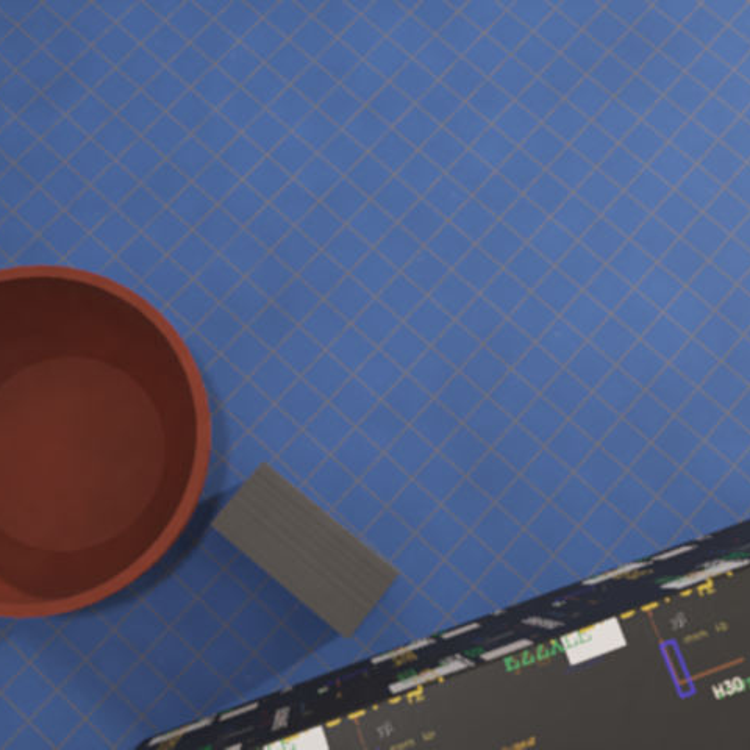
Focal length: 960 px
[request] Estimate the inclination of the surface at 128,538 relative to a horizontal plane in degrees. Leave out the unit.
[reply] 52
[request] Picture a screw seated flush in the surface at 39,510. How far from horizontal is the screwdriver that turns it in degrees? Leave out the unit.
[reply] 90
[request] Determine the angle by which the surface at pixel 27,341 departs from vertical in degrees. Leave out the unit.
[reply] 34
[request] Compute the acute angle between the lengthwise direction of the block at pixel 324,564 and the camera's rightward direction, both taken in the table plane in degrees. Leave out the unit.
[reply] 39
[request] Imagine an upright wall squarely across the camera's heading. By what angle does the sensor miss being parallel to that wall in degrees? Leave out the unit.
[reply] 78
